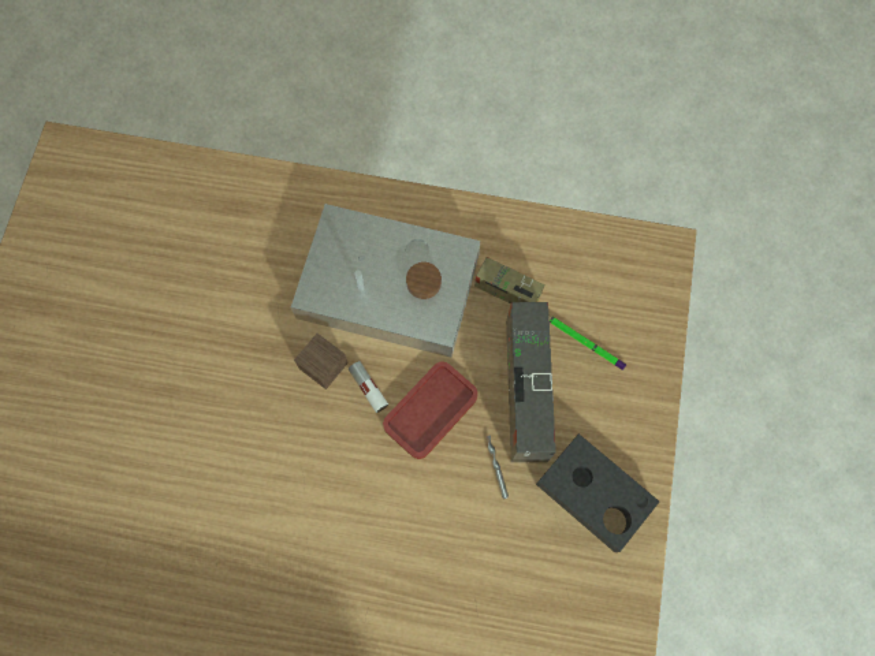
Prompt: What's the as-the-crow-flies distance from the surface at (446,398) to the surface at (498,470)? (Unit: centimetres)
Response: 10.8

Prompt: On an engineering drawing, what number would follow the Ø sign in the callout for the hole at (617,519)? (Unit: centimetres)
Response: 3.3

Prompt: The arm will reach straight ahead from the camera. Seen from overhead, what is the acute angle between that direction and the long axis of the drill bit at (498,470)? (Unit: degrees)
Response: 16

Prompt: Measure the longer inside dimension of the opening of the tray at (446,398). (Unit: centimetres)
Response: 10.1

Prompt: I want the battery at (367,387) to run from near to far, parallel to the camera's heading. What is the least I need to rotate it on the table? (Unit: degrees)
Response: 34

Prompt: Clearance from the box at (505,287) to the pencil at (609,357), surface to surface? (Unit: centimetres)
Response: 0.9

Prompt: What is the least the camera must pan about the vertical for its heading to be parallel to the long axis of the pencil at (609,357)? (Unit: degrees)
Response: 56

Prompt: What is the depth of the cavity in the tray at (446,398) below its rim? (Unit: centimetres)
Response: 0.8

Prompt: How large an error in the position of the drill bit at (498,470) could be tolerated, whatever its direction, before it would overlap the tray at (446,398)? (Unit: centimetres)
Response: 3.7

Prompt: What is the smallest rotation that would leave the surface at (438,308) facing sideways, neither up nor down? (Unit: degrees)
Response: 90

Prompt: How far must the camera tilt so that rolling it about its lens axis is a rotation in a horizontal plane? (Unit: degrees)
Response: 18

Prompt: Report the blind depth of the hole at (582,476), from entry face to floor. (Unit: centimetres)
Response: 1.5

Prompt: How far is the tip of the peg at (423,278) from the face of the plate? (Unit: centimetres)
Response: 1.5

